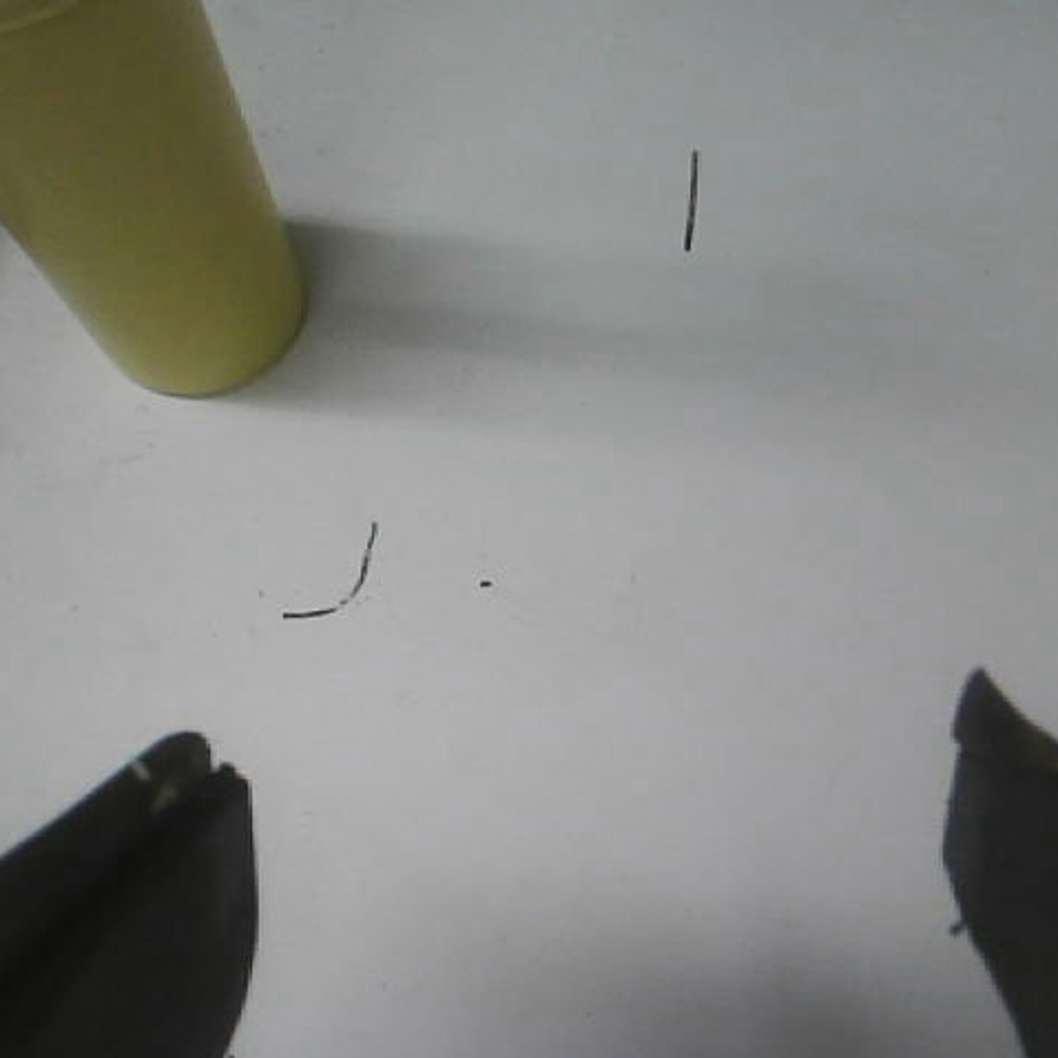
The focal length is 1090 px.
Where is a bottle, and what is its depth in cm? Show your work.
Location: (125, 187)
Endpoints: (9, 230), (225, 68)
Span in pixels = √((225 − 9)² + (230 − 68)²) = 270 px
Physical span ≈ 6.3 cm
Depth = focal length × physical span ÷ span in pixels = 1090 × 6.3 ÷ 270 = 25.4 cm
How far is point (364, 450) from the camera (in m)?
0.324
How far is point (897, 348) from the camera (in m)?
0.343
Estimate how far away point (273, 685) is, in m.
0.298
